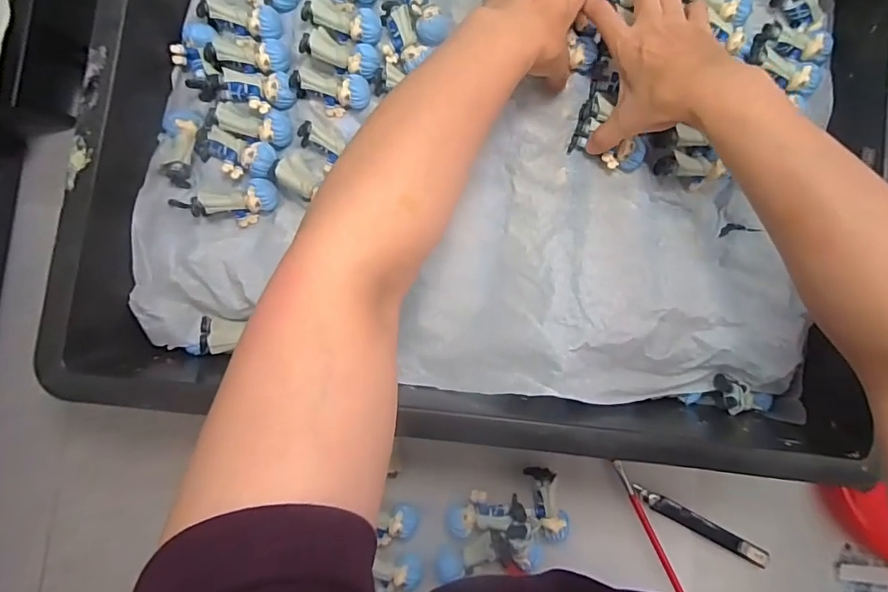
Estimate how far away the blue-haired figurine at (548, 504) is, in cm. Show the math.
Edge pixels: (537, 466), (558, 541)
Real size across the view ~ 7.0 cm
Apparent size = sqrt((558 - 537)**2 + (541 - 466)**2) = 78 px
Focal length ~ 500 px
Depth = focal length * real size / apparent size = 500 * 7.0 / 78 = 44.9 cm
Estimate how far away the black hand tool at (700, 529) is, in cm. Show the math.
Edge pixels: (632, 488), (768, 562)
Real size across the view ~ 14.3 cm
Apparent size = sqrt((768 - 632)**2 + (562 - 488)**2) = 155 px
Depth = focal length * real size / apparent size = 500 * 14.3 / 155 = 46.1 cm
